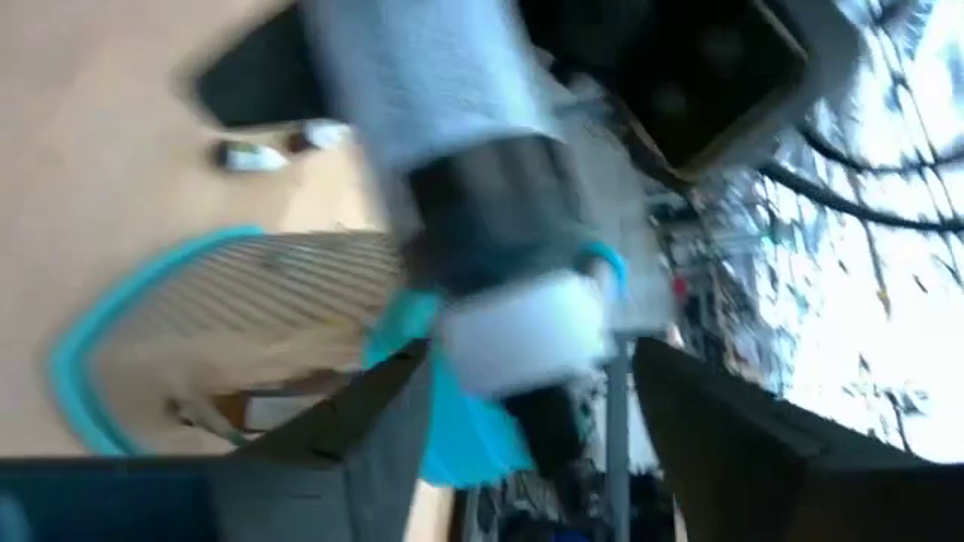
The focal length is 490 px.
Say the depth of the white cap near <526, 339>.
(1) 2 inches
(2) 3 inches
2
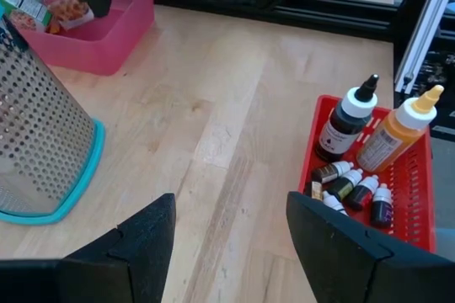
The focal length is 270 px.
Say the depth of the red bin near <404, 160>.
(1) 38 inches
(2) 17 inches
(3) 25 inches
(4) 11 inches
4
